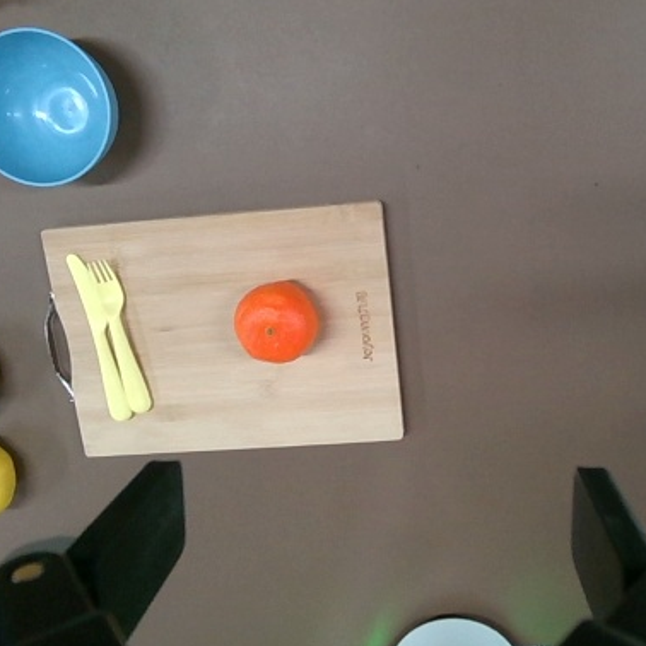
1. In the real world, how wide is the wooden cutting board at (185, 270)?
13 in
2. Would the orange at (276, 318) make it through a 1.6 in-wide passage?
nope
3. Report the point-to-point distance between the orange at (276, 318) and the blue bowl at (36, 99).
12 in
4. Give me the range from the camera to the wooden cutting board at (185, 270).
25 in
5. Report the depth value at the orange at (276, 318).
23 in
